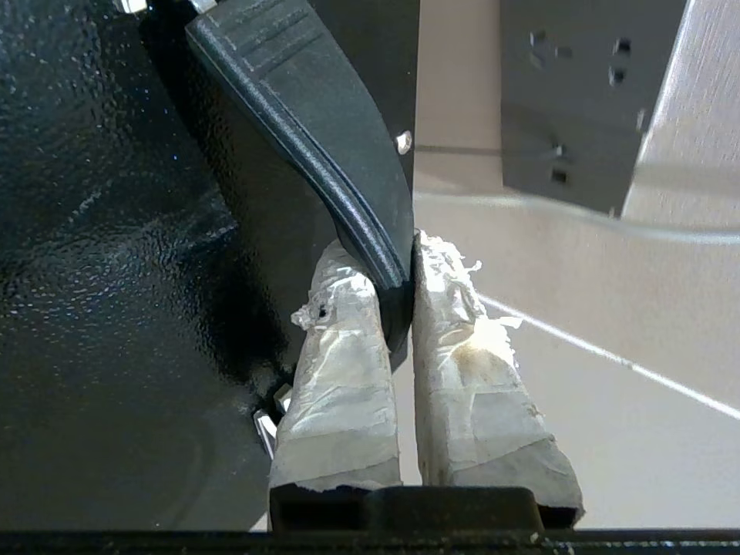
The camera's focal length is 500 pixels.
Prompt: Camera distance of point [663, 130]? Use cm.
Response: ~30.6 centimeters

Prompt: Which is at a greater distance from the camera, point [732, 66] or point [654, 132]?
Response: point [654, 132]

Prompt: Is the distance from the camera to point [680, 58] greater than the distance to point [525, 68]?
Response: nope

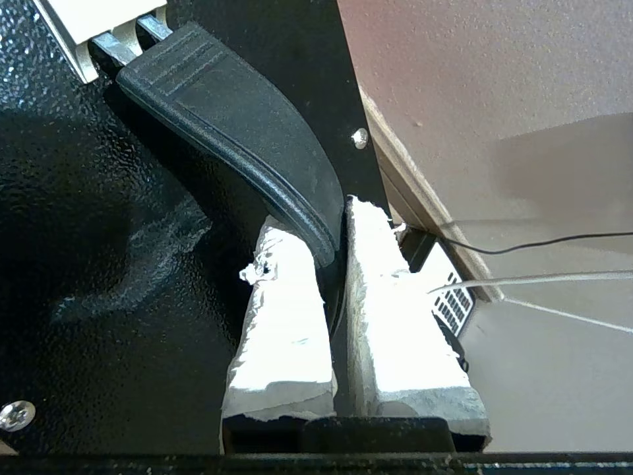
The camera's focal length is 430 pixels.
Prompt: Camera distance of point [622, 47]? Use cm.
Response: ~31.3 centimeters

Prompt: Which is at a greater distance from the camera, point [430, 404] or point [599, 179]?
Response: point [599, 179]

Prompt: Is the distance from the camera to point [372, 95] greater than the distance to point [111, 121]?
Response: yep

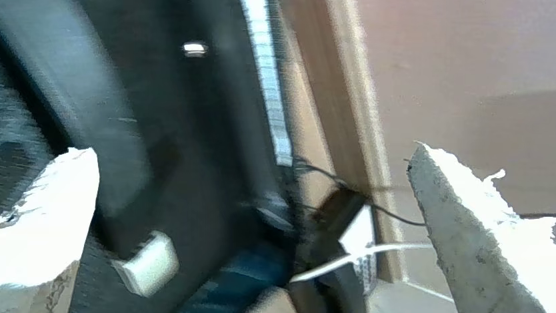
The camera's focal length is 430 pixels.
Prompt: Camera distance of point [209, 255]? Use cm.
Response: ~27.5 centimeters

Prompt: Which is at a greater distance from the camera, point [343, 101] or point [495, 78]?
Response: point [343, 101]

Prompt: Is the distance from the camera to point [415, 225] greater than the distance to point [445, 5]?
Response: yep

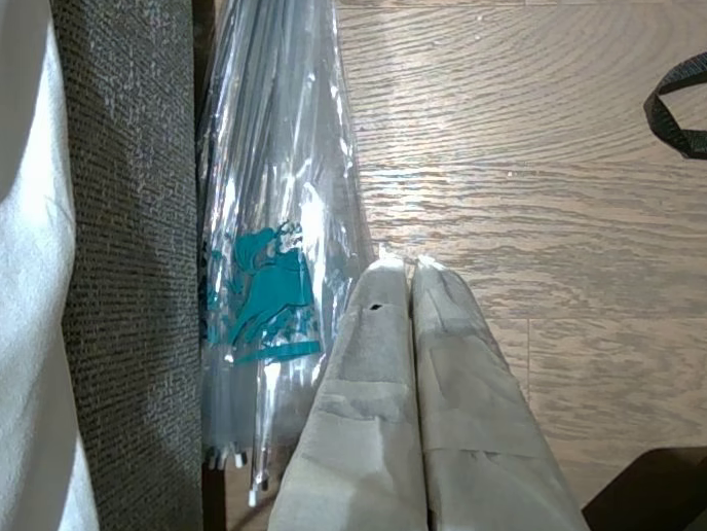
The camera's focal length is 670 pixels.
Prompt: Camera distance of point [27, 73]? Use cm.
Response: ~23.7 centimeters

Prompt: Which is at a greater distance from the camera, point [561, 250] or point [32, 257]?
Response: point [561, 250]

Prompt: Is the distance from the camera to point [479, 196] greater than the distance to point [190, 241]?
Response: yep

